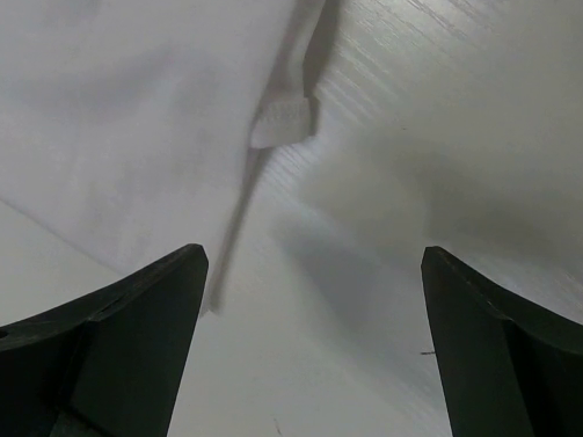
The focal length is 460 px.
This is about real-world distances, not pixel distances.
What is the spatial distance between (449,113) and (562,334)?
80 millimetres

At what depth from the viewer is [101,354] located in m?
0.09

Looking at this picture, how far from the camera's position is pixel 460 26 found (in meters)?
0.12

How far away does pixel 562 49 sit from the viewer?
0.12m

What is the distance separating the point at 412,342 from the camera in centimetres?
17.2

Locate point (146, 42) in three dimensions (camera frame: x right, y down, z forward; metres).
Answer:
(-0.056, -0.068, 0.177)

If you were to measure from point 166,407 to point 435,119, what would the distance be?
0.366ft

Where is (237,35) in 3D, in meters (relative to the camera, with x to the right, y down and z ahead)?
(-0.019, -0.063, 0.154)

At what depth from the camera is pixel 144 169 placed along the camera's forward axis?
7.97 inches

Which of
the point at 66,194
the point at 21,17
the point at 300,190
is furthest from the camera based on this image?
the point at 66,194

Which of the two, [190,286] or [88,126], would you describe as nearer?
[190,286]

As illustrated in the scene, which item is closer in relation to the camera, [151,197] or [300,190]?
[300,190]

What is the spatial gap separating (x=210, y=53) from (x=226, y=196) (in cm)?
5.5

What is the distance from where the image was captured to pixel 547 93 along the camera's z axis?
12.1 cm

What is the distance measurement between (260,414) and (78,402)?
16.3 centimetres

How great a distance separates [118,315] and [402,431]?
14.4 centimetres

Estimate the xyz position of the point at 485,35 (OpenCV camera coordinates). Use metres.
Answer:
(0.055, -0.052, 0.123)

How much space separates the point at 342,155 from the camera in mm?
157

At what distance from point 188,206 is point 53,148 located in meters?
0.07

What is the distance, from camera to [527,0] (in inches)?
4.52

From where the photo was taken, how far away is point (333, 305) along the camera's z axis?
183 mm

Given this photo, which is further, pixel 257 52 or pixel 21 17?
pixel 21 17

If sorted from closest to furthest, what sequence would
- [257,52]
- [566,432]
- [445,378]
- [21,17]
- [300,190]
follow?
[566,432] < [445,378] < [257,52] < [300,190] < [21,17]
